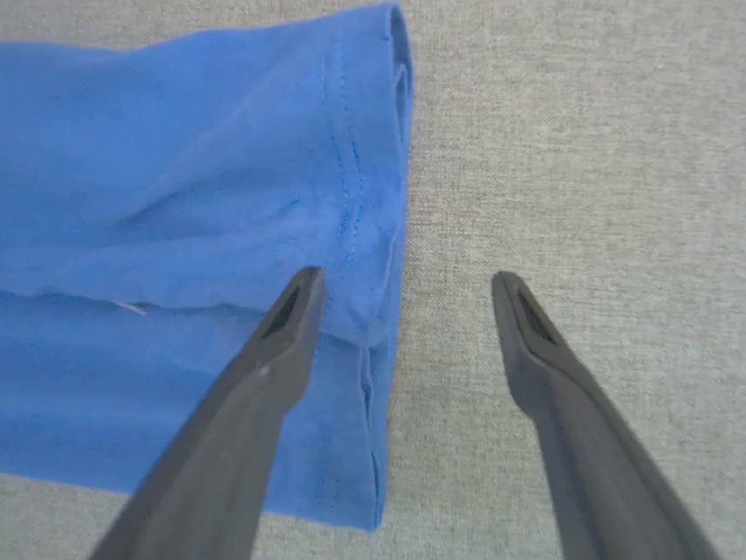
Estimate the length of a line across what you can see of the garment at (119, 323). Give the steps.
Actual size ≈ 13.8 cm
Edge pixels: (119, 52), (119, 489)
Apparent size = 489 - 52 = 437 px
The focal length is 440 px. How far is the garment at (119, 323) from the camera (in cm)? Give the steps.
Distance = focal length · actual size / apparent size = 440 · 13.8 / 437 = 13.9 cm
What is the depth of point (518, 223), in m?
0.129
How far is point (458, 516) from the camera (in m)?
0.124
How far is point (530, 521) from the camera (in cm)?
12.3
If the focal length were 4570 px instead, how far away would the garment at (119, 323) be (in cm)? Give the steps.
Distance = focal length · actual size / apparent size = 4570 · 13.8 / 437 = 144.3 cm
